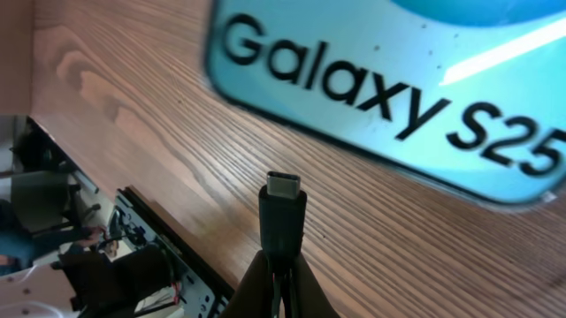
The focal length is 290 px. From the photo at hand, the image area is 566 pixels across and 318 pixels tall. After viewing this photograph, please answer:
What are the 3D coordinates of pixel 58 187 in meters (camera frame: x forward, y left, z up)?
(2.125, 1.656, -0.221)

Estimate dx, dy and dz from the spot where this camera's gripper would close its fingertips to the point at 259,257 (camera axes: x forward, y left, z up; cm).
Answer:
(-1.0, 0.6, 0.5)

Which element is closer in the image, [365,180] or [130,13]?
[365,180]

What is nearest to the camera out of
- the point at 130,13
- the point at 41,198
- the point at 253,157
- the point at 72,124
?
the point at 253,157

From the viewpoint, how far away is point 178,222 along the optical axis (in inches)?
16.28

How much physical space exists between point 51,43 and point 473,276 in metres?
0.740

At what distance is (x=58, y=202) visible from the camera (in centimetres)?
217.5

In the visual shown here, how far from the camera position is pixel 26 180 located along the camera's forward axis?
1.919 meters

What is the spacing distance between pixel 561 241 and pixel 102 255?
0.432 metres

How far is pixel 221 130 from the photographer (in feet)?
1.134

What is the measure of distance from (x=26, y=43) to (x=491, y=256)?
825mm

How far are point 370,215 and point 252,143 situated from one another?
5.78 inches

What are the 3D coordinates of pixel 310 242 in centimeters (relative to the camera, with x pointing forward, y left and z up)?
(30.1, -3.2, -8.9)

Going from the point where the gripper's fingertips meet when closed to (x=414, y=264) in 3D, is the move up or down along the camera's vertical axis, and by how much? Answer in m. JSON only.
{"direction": "down", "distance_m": 0.058}

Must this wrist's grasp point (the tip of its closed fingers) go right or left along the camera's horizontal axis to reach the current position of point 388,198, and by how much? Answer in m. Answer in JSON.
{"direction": "right", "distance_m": 0.096}

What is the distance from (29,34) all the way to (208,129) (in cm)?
51.4

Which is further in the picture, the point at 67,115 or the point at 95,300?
the point at 67,115

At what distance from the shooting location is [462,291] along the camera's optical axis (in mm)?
232

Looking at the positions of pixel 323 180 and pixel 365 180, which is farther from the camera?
pixel 323 180

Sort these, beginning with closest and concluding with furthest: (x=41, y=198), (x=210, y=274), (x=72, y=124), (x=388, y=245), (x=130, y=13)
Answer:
(x=388, y=245), (x=210, y=274), (x=130, y=13), (x=72, y=124), (x=41, y=198)

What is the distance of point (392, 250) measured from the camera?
257 millimetres

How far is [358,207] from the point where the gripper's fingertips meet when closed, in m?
0.189

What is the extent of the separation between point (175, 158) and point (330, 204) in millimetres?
230

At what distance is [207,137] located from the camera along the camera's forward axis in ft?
1.178

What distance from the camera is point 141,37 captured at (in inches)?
15.80

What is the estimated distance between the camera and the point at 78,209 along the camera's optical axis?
7.532ft

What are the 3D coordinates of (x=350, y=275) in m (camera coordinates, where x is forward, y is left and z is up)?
(0.282, -0.069, -0.115)
